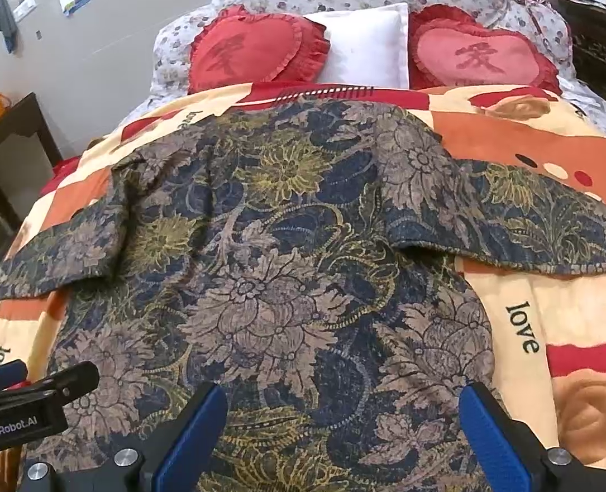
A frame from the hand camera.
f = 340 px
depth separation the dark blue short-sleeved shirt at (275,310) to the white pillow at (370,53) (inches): 19.1
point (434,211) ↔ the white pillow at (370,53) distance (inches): 26.3
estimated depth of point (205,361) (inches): 10.0
